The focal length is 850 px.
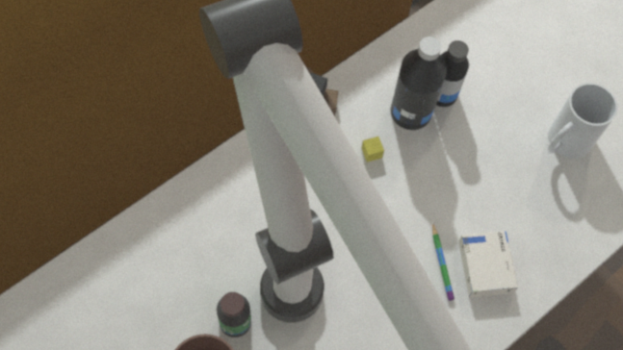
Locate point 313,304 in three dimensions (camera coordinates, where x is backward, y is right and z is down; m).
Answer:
(-1.153, 0.003, 0.176)

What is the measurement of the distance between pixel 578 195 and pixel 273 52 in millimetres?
689

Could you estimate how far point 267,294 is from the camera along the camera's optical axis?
3.796 ft

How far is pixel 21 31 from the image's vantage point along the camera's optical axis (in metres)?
1.243

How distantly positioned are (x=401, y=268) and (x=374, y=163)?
52.5 cm

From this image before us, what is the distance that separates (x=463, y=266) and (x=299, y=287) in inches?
10.45

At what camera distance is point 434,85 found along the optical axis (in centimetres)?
119.9

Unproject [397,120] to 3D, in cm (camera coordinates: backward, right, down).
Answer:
(-130.8, 13.2, -8.4)

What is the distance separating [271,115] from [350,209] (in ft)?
0.366

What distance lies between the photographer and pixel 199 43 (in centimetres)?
158.7

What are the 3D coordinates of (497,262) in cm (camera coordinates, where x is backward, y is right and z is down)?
(-119.6, 26.4, 12.5)

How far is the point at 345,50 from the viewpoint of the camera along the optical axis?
2046mm

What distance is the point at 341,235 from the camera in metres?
0.786

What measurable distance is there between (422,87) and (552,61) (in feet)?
0.996

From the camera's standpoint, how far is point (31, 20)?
4.068 feet

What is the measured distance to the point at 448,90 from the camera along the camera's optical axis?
1.288 metres

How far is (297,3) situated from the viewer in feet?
5.632
